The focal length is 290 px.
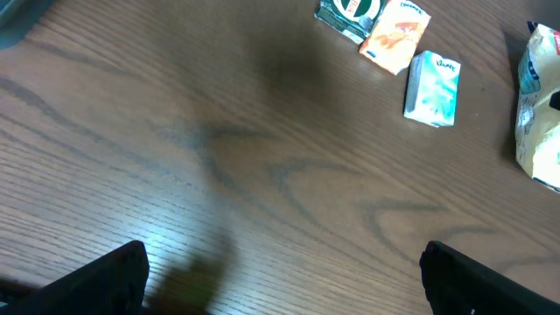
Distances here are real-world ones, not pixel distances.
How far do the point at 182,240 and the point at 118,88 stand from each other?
0.486ft

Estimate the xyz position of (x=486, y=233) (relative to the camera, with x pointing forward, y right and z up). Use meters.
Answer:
(0.349, 0.255, -0.093)

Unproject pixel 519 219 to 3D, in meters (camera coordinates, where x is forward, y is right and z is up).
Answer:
(0.364, 0.308, -0.079)

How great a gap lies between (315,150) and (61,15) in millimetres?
261

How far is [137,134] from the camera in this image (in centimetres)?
25.5

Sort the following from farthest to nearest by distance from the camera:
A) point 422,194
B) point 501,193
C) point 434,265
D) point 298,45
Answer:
point 501,193 → point 422,194 → point 298,45 → point 434,265

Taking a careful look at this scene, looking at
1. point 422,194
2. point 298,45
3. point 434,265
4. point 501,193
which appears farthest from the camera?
point 501,193

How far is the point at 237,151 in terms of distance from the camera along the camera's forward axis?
277mm

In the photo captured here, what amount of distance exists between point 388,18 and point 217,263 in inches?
11.87

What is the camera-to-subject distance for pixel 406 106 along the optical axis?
1.053ft

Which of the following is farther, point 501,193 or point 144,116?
point 501,193

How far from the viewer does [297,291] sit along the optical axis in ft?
0.931

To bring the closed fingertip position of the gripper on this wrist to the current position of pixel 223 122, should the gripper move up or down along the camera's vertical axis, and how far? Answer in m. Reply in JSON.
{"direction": "up", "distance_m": 0.069}

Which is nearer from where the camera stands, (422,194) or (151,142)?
(151,142)

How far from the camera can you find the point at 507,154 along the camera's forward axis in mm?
365

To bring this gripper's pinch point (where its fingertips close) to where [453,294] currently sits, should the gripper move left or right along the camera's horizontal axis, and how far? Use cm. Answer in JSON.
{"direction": "right", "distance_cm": 4.7}

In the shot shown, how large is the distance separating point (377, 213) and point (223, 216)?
6.54 inches

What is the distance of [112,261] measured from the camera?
80mm

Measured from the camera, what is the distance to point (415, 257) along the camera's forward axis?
321 millimetres

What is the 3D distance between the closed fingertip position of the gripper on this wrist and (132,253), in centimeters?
4.7

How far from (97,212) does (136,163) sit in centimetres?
5.2

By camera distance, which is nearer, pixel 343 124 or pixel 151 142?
pixel 151 142

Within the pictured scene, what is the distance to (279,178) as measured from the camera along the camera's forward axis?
286mm

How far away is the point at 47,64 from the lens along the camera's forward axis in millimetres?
240

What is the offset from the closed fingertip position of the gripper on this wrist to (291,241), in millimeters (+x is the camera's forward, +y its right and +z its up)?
(190, 11, -50)

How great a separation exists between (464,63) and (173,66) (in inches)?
13.65

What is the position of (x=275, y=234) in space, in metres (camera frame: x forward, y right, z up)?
(0.281, -0.006, -0.075)
